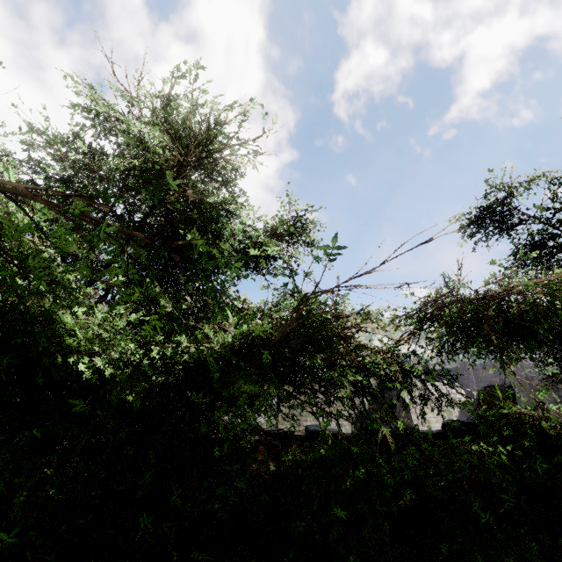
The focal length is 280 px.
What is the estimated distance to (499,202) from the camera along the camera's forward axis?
6383 millimetres

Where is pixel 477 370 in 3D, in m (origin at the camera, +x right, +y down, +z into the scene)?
(25.01, 11.36, 35.81)

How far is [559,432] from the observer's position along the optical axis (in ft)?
10.6

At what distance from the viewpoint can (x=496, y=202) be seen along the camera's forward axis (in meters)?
6.42

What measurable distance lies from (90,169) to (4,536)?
371cm

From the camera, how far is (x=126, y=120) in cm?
452

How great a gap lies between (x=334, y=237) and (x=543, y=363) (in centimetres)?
657

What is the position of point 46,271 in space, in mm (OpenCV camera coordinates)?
(-870, -34, 1045)

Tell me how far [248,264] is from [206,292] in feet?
17.7

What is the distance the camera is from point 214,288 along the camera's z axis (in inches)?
54.5

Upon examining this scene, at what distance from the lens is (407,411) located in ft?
75.9

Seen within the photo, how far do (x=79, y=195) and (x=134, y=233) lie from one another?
29 cm

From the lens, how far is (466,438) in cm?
355

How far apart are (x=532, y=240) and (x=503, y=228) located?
0.64m

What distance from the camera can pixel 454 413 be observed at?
2783cm

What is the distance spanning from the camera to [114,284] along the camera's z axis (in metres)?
3.28

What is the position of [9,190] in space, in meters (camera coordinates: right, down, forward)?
(-1.23, -0.41, 1.27)
